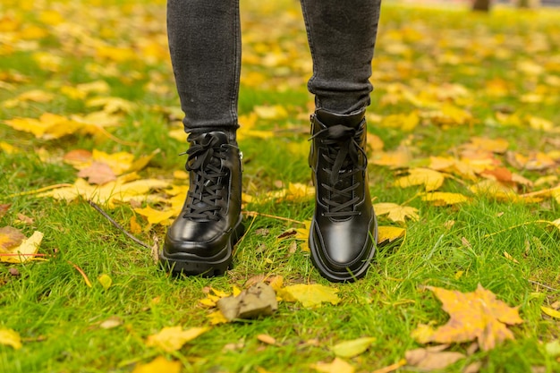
### Need depth of the black leather boot at 340,197 from the camera. Give it in centimetres.
120.6 centimetres.

### How much distance separates the camera from the maple leaf at 470,318 (centimetres)?
102.1 centimetres.

### What depth would a depth sensor at the camera report for the boot shoelace at 342,168 (centimetres)?
120.0 centimetres.

### What's the range from the camera to the thick rubber sole at 204,262 (centimetres)?
116.4 centimetres.

### The thick rubber sole at 204,262 from the boot shoelace at 342,168, distance (centimetres)?
25.2 centimetres.

